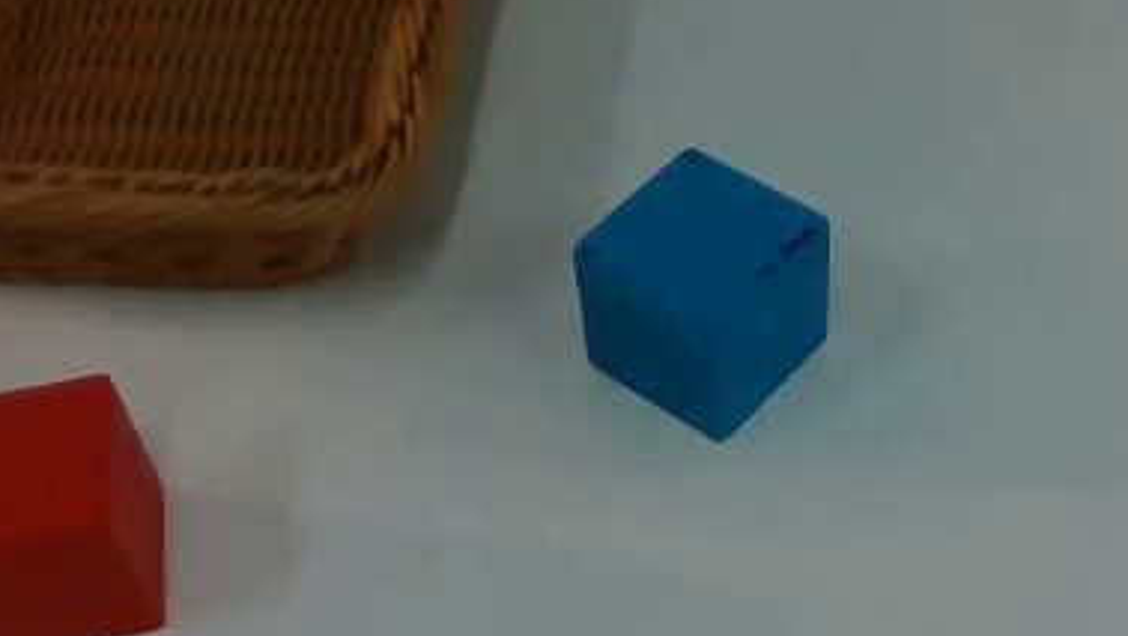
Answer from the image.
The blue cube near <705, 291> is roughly 71 millimeters across.
